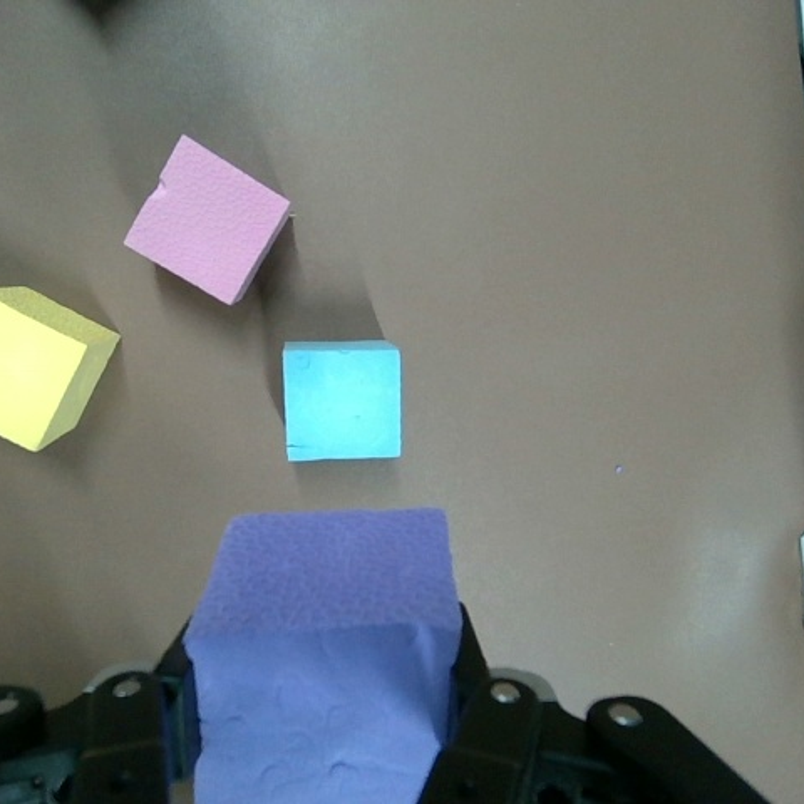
- If a sheet were pulled sideways across the picture so it covered the yellow block at pixel 20,369 before the purple block at pixel 325,628, which side would it come from, right or left?
- left
- To touch the yellow block at pixel 20,369 and then the pink block at pixel 210,225, should the gripper travel to the right or left?
- right
- In a horizontally mirrored copy of this shot, the pink block at pixel 210,225 sits on which side of the light blue block at pixel 340,386, right or left?
- right
- With y pointing up, when moving the mouse from the light blue block at pixel 340,386 to the purple block at pixel 325,628, is the vertical offset negative or positive?
- negative
